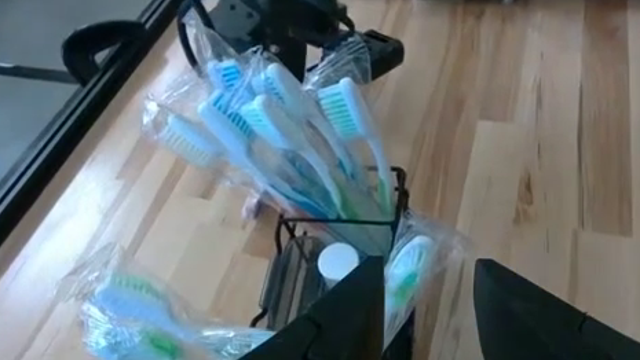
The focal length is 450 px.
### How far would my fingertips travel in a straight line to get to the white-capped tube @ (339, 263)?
0.139 meters

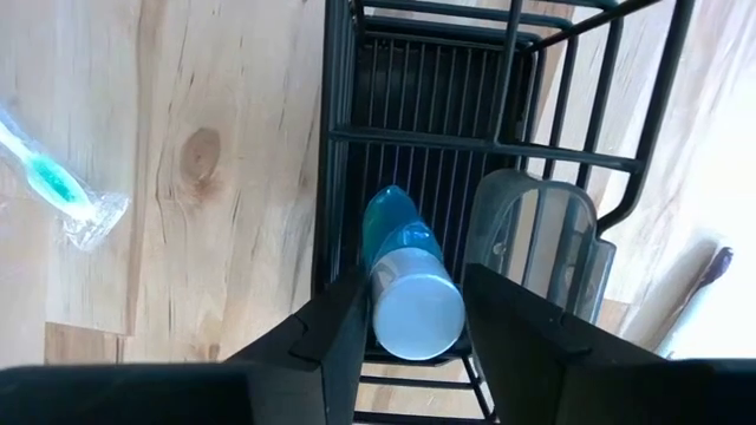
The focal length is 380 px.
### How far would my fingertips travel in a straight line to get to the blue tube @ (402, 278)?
0.024 meters

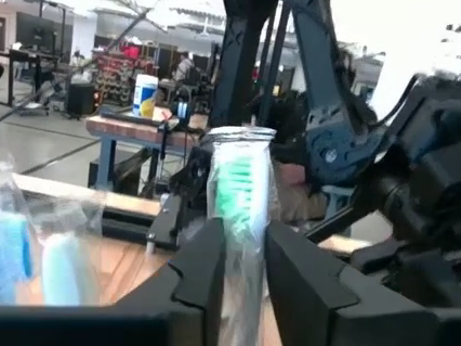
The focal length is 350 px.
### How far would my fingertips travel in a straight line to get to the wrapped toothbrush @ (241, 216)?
0.010 meters

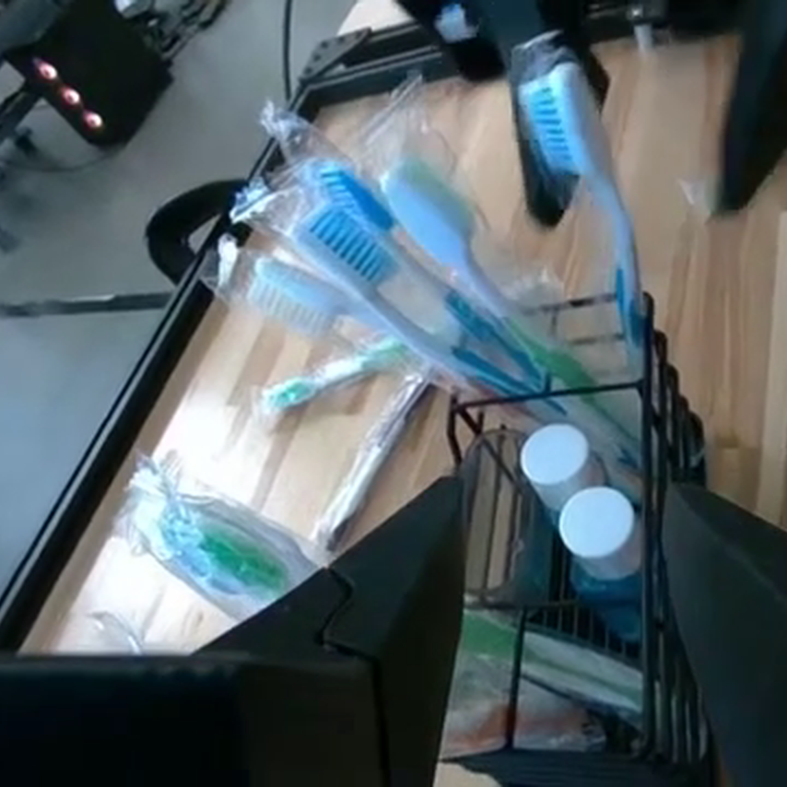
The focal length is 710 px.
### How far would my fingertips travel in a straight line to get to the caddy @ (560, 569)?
0.121 meters

